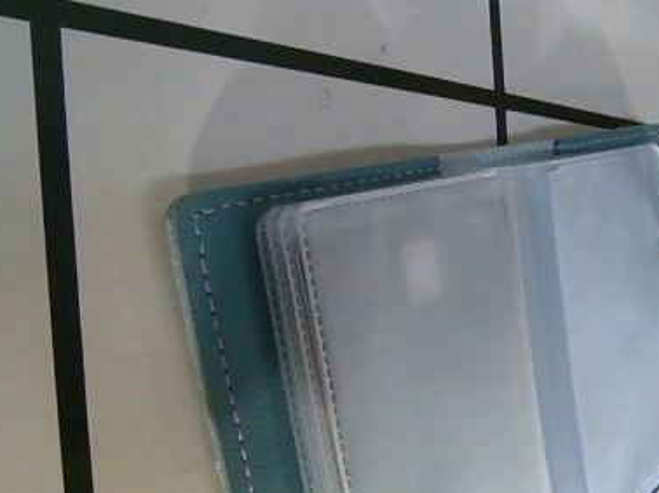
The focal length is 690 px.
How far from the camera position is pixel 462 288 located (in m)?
0.129

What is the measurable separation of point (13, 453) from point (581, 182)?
13.1 centimetres

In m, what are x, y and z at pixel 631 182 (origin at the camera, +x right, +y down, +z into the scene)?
(0.080, -0.017, 0.179)

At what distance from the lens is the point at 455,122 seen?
14.9 cm

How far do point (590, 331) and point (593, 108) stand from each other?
0.063 meters

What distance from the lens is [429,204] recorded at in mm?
124

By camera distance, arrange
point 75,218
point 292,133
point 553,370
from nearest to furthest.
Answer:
1. point 75,218
2. point 292,133
3. point 553,370

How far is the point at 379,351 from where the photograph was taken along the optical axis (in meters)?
0.114

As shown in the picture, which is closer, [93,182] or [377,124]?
[93,182]

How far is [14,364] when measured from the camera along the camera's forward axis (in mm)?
91

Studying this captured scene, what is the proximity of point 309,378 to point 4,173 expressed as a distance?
5.1cm

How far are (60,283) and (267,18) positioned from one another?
5.6 centimetres

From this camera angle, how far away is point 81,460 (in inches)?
3.74

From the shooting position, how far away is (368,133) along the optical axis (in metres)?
0.133

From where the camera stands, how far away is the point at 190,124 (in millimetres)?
110

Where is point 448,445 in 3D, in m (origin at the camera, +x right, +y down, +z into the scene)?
(0.022, 0.036, 0.123)

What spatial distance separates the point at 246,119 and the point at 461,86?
0.056 meters

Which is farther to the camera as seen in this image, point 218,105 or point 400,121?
point 400,121

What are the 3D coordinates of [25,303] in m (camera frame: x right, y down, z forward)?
(-0.040, 0.008, 0.093)

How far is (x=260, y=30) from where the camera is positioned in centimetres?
11.9

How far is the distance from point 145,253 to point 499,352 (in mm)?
71

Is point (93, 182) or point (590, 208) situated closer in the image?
point (93, 182)

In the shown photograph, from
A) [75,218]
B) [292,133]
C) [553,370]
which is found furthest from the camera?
[553,370]
